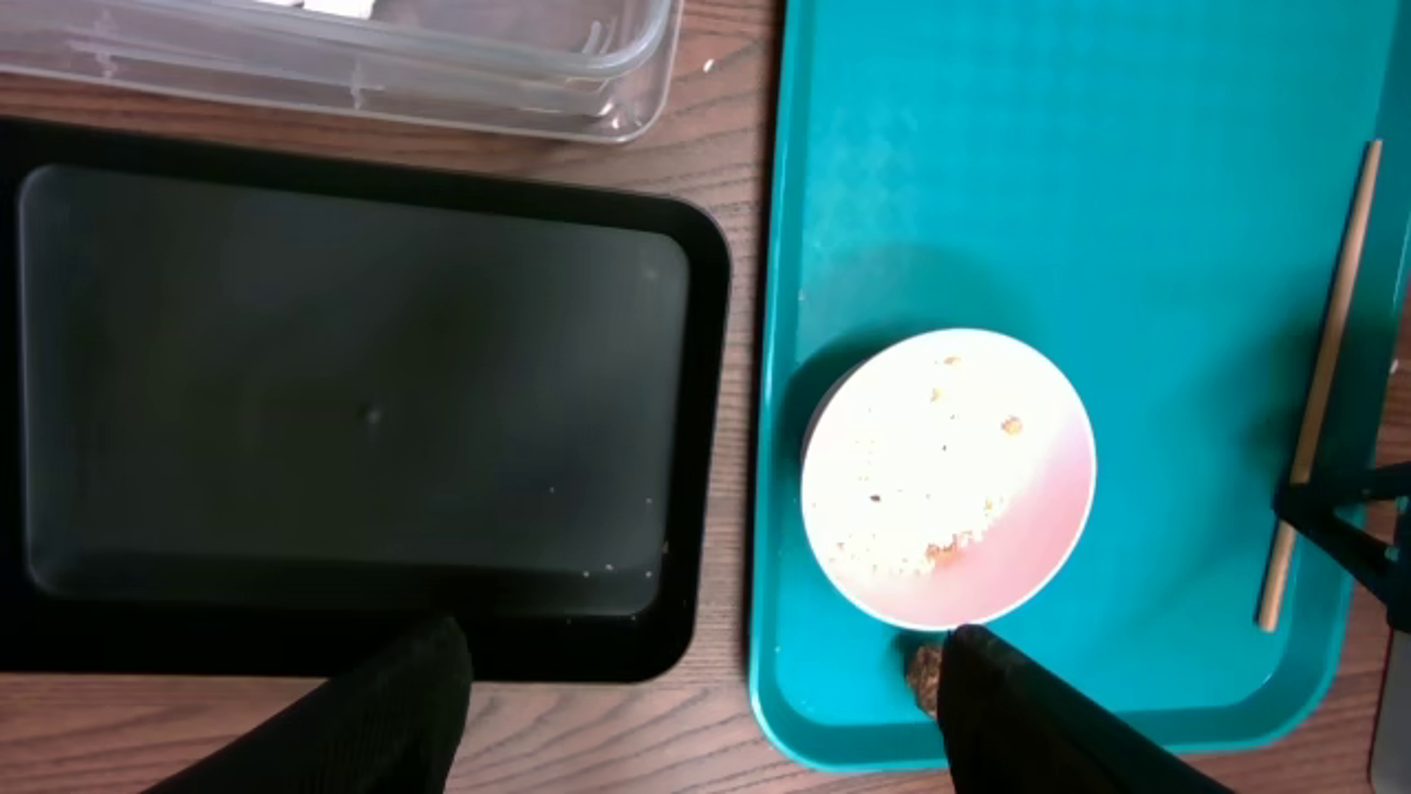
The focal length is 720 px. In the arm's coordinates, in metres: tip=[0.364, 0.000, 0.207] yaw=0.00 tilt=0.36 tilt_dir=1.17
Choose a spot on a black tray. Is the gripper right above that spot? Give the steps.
Black tray: at (364, 365)
Going straight down, the gripper lands at: (632, 418)
Gap right in the picture ≈ -0.105 m
Gap up in the picture ≈ 0.023 m
Picture right, in the arm's axes = (cos(yaw), sin(yaw)) = (cos(0.00), sin(0.00)) = (1.000, 0.000)
Picture up, in the arm's axes = (-sin(yaw), cos(yaw)) = (0.000, 1.000)
Move = gap right × picture right + gap up × picture up = -0.105 × (1.000, 0.000) + 0.023 × (0.000, 1.000) = (-0.105, 0.023) m
New position = tip + move = (0.364, 0.000) + (-0.105, 0.023) = (0.259, 0.023) m
Distance to move = √((-0.105)² + 0.023²) = 0.107 m
Lined up (within 0.02 m)? 0.107 ≥ 0.02, so no
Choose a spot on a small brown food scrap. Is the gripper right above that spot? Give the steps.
Small brown food scrap: at (922, 664)
Going straight down, the gripper lands at: (632, 418)
Gap right in the picture ≈ 0.129 m
Gap up in the picture ≈ -0.113 m
Picture right, in the arm's axes = (cos(yaw), sin(yaw)) = (cos(0.00), sin(0.00)) = (1.000, 0.000)
Picture up, in the arm's axes = (-sin(yaw), cos(yaw)) = (0.000, 1.000)
Move = gap right × picture right + gap up × picture up = 0.129 × (1.000, 0.000) + (-0.113) × (0.000, 1.000) = (0.129, -0.113) m
New position = tip + move = (0.364, 0.000) + (0.129, -0.113) = (0.493, -0.113) m
Distance to move = √(0.129² + (-0.113)²) = 0.171 m
Lined up (within 0.02 m)? 0.171 ≥ 0.02, so no
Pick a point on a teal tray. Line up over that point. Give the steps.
Teal tray: at (1065, 166)
Going straight down, the gripper lands at: (632, 418)
Gap right in the picture ≈ 0.191 m
Gap up in the picture ≈ 0.109 m
Picture right, in the arm's axes = (cos(yaw), sin(yaw)) = (cos(0.00), sin(0.00)) = (1.000, 0.000)
Picture up, in the arm's axes = (-sin(yaw), cos(yaw)) = (0.000, 1.000)
Move = gap right × picture right + gap up × picture up = 0.191 × (1.000, 0.000) + 0.109 × (0.000, 1.000) = (0.191, 0.109) m
New position = tip + move = (0.364, 0.000) + (0.191, 0.109) = (0.555, 0.109) m
Distance to move = √(0.191² + 0.109²) = 0.220 m
Lined up already (within 0.02 m)? 0.220 ≥ 0.02, so no
